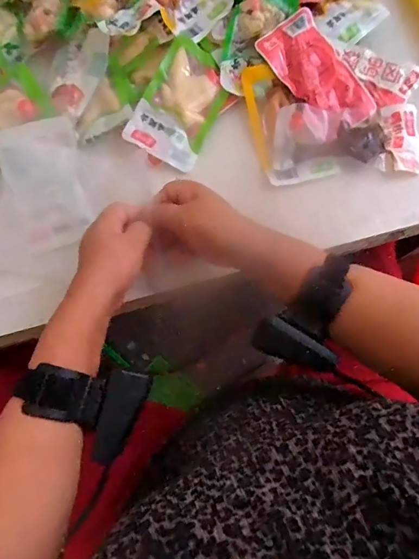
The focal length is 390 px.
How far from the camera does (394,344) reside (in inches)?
12.17

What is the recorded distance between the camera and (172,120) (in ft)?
1.412

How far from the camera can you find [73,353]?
291mm

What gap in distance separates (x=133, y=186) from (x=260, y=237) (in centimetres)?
16.8

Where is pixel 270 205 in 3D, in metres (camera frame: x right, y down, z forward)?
(0.066, -0.080, 0.422)

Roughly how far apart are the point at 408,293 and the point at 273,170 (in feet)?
0.647

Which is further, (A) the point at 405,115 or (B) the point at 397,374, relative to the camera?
(A) the point at 405,115

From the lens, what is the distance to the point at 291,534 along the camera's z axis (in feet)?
0.575

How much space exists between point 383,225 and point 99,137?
0.325 metres

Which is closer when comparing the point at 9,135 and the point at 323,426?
the point at 323,426

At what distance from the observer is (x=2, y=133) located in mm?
421

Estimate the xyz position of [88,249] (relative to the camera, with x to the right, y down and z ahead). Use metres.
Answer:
(-0.102, -0.025, 0.328)

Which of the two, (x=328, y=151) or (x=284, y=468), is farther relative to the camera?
(x=328, y=151)

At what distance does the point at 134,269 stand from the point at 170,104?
0.209 meters

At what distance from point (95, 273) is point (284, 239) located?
15.9 centimetres

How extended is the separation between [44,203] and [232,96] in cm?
24.0

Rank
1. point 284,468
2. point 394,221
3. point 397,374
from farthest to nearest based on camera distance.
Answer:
point 394,221 → point 397,374 → point 284,468

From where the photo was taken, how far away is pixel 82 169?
0.416 metres

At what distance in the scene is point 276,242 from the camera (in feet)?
1.070

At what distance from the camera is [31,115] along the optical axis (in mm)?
422

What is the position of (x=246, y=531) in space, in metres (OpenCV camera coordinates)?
(0.017, 0.119, 0.185)

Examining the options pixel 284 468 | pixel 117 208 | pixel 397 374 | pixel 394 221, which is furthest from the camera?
pixel 394 221

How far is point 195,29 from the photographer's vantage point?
447mm
